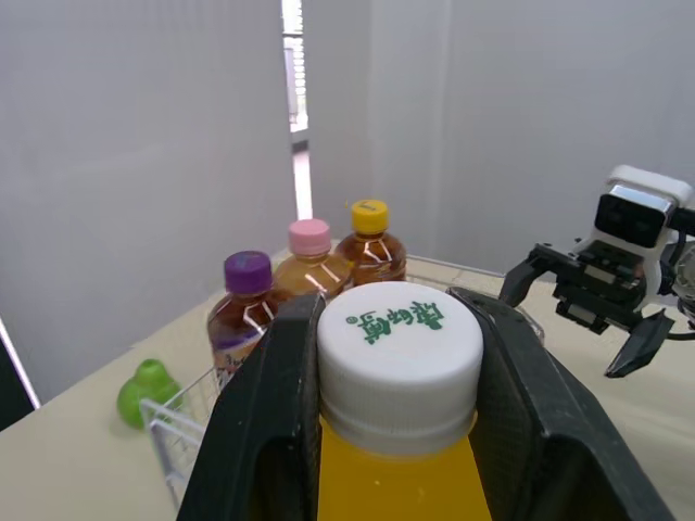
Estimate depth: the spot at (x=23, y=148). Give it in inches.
23.0 in
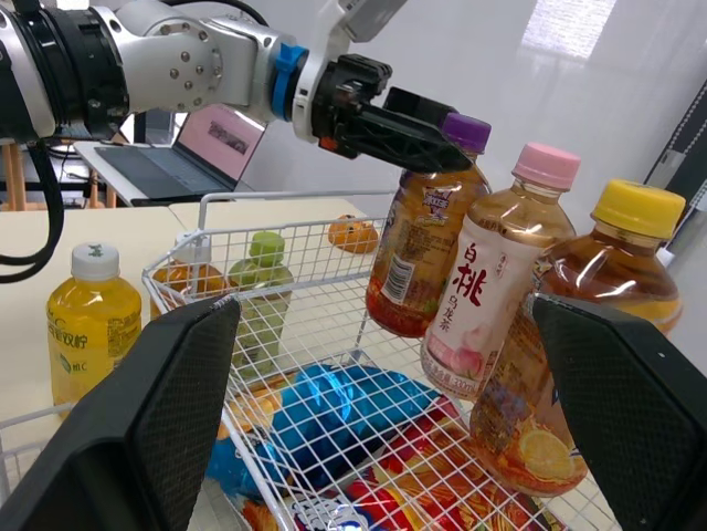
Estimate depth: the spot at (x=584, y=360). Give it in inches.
3.3 in
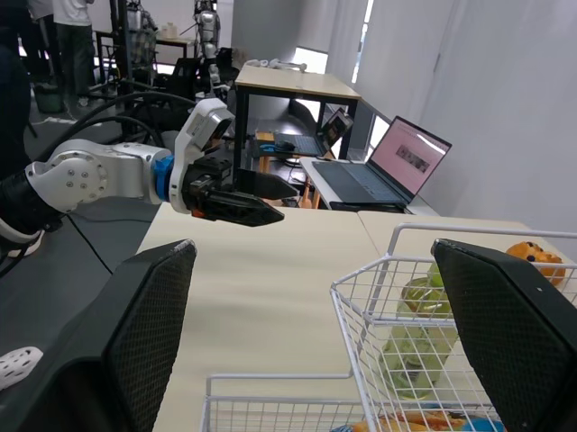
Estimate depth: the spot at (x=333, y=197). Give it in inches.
41.0 in
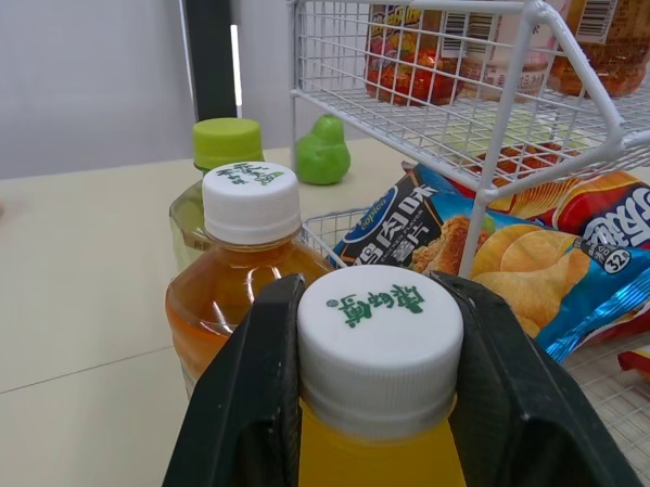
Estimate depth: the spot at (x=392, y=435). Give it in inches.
2.9 in
